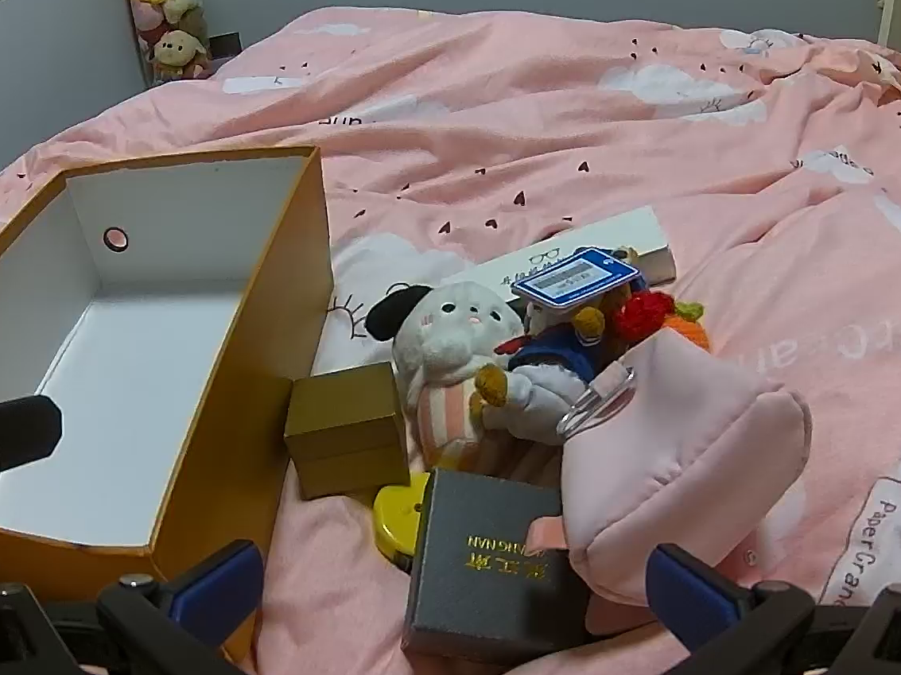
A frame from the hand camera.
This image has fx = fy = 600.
If the robot exchanged the positions of the pink pouch and the white plush, would the white plush appear on the left or right of the pink pouch?
=> right
If the arm swaps the places of the white plush and the pink pouch, which way does the white plush travel in the image, left or right?
=> right
If the white plush were moved to exactly where the pink pouch is, would it look smaller in the photo?
=> no
